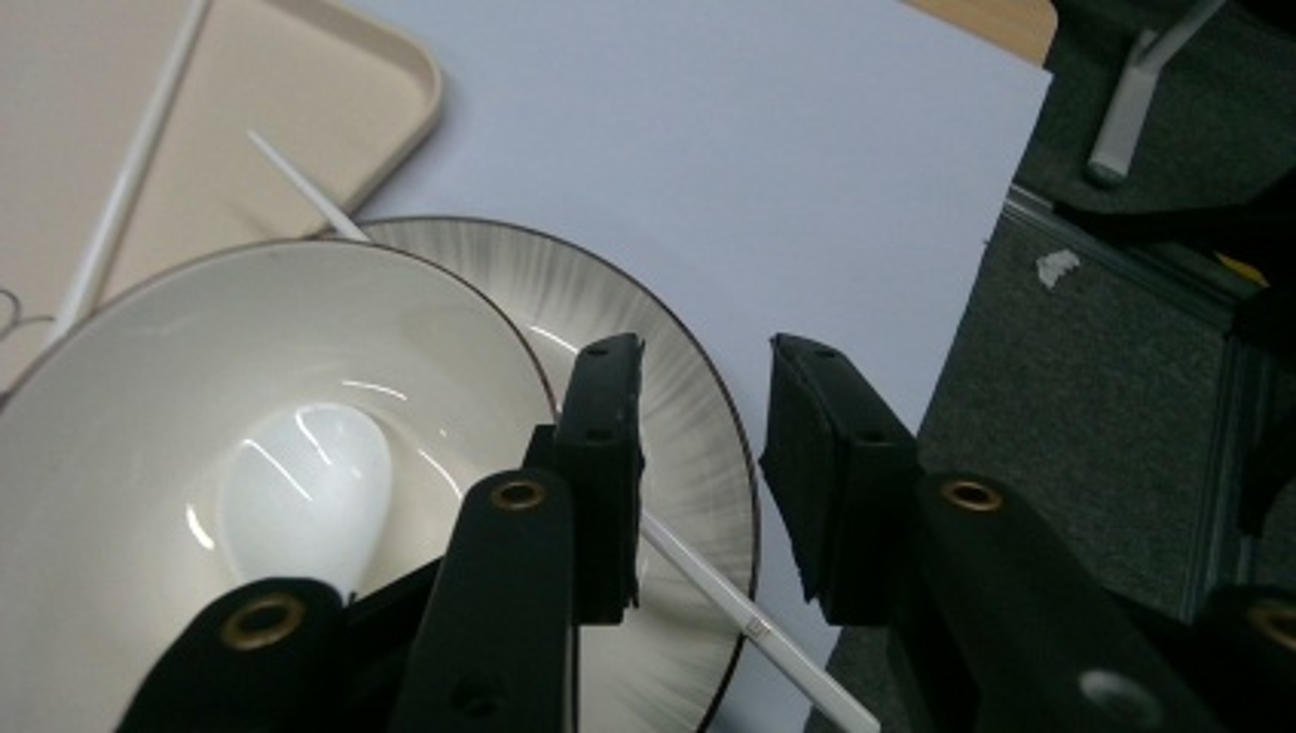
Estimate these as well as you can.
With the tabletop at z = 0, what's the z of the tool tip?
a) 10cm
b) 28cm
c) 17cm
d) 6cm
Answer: a
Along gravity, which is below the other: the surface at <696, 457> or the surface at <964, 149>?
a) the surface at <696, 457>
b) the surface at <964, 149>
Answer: b
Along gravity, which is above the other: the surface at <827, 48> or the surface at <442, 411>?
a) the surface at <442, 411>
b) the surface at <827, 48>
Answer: a
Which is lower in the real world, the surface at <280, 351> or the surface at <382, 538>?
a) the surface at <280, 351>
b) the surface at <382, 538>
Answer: b
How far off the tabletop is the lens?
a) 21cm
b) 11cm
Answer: a
